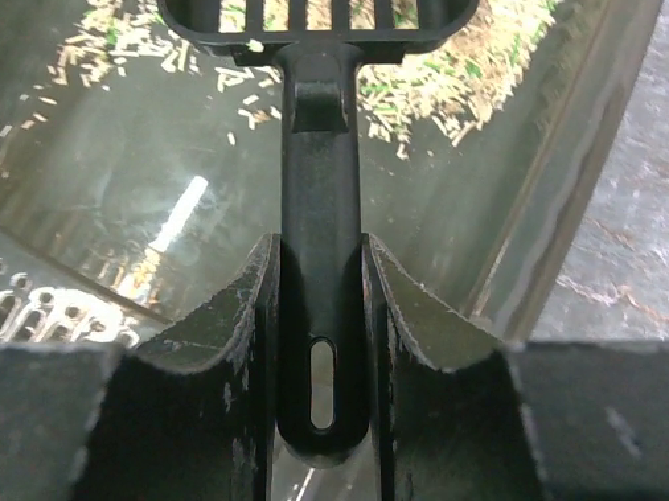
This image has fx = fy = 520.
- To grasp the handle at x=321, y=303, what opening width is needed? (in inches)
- ~0.8 inches
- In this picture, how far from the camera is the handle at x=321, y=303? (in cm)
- ~12.7 centimeters
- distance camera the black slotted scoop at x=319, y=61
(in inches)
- ~5.9 inches
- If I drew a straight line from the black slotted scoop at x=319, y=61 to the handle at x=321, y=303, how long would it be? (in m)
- ~0.069 meters
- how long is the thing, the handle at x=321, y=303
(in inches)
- ~4.4 inches
